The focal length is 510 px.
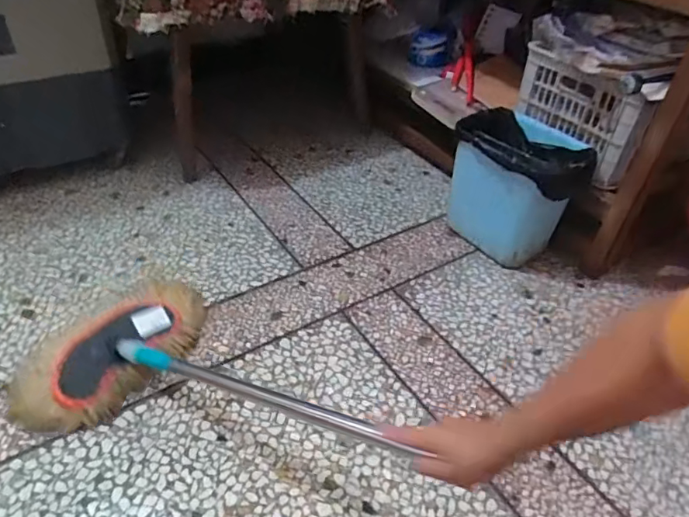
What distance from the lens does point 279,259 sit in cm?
117.1

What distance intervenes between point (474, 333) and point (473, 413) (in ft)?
0.621

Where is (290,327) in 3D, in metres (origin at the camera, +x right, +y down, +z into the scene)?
(-0.109, 0.140, 1.023)

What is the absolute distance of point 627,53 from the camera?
1.026 metres

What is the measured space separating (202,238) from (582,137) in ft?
2.934

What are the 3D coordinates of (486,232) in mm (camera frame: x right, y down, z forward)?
(332, -61, 1195)

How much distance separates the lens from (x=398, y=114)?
63.47 inches

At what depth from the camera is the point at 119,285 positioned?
3.536 feet

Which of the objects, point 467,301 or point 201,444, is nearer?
point 201,444

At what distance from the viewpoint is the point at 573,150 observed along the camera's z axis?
111.1cm

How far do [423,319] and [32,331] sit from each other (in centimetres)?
76.8

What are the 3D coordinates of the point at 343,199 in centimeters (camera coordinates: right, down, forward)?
(-0.3, -16.1, 138.4)

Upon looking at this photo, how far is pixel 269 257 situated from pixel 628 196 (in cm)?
82.4

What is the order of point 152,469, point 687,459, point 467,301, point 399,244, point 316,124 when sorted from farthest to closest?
point 316,124
point 399,244
point 467,301
point 687,459
point 152,469

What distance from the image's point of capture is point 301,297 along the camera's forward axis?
1086mm

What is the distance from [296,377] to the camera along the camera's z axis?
0.930m

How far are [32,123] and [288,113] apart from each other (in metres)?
0.660

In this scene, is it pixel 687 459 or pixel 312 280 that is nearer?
pixel 687 459

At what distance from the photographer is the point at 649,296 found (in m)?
1.178

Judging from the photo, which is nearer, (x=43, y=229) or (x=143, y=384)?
(x=143, y=384)

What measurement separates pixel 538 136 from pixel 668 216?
0.416m

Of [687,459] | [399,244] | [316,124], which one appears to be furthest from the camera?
[316,124]

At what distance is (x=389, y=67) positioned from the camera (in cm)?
154.9
